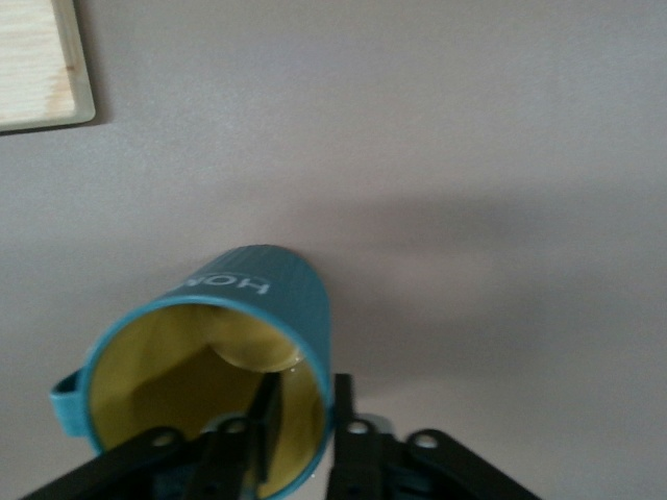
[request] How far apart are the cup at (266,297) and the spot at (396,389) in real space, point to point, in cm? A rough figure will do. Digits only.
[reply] 13
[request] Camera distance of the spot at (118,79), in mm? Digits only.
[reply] 200
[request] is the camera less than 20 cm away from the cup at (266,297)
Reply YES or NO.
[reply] YES
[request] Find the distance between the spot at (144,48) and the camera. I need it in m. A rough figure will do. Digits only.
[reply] 0.20
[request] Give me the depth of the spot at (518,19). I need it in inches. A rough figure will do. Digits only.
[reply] 8
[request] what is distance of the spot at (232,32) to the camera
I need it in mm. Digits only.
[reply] 197
